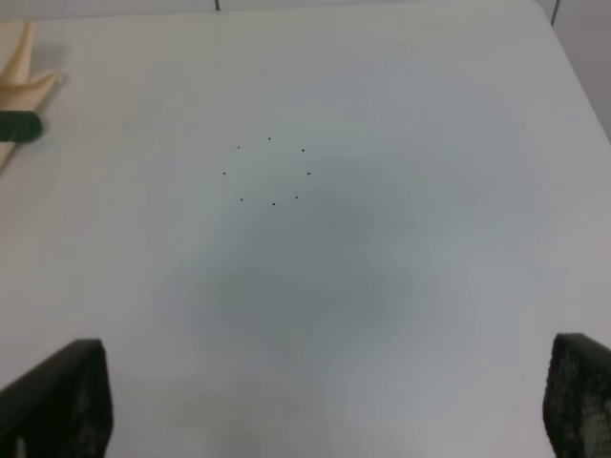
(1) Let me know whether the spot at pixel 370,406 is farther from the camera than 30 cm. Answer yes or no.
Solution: Yes.
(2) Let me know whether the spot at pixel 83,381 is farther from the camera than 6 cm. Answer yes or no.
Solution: Yes.
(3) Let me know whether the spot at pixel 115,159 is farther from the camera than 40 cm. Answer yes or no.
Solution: Yes.
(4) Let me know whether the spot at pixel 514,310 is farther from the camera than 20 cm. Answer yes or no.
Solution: Yes.
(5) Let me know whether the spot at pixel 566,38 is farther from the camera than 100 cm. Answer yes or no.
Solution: No.
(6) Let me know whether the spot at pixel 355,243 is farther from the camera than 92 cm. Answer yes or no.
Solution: No.
